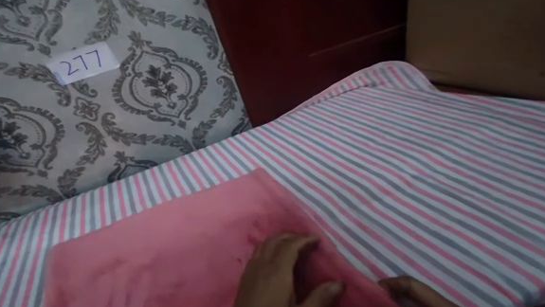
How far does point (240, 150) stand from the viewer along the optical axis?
701 millimetres

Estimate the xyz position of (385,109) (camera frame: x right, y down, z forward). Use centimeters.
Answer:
(25.1, -13.6, 77.6)

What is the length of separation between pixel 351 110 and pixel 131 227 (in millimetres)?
601

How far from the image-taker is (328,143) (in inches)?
26.98

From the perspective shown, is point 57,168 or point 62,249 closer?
point 62,249

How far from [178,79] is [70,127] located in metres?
0.28

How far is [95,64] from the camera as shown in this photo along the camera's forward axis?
524mm

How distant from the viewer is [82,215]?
0.58m

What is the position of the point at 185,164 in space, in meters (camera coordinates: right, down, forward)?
(-0.196, 0.035, 0.685)

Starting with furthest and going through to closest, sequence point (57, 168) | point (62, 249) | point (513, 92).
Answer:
1. point (513, 92)
2. point (57, 168)
3. point (62, 249)

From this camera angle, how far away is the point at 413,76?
897 mm

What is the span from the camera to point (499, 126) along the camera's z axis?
2.221 feet

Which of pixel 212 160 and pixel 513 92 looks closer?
pixel 212 160

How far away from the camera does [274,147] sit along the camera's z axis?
70.3 centimetres

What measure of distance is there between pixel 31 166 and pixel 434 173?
77.5 cm

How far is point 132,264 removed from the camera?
0.40 metres

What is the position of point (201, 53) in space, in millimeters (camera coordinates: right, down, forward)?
(-151, -292, 635)

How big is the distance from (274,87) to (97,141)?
1.574ft

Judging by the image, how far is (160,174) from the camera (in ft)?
2.20

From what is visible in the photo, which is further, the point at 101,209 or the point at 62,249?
the point at 101,209

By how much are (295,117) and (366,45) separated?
1.364 feet

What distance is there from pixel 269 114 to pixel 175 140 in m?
0.28

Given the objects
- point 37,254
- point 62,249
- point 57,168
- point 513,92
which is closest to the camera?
point 62,249
